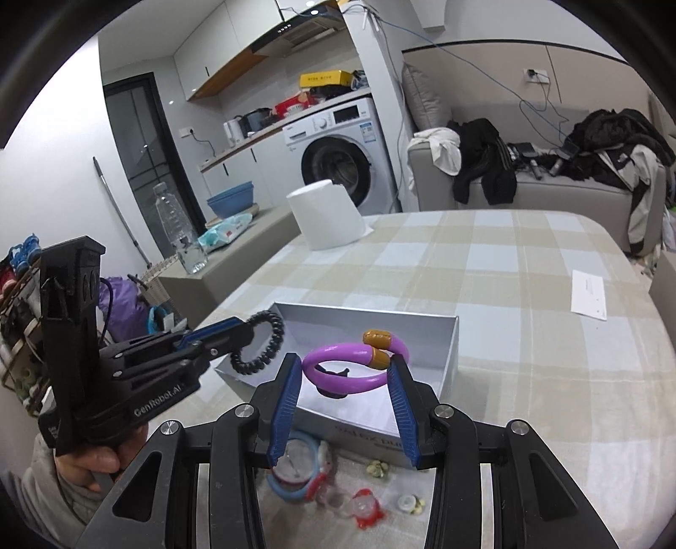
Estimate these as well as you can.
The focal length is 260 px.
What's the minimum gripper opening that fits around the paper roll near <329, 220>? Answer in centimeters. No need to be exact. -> 12 centimeters.
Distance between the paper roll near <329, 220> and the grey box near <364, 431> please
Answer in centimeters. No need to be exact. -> 41 centimeters.
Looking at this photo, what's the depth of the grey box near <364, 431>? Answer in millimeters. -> 129 millimeters.
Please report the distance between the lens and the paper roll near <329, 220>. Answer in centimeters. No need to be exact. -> 48 centimeters.
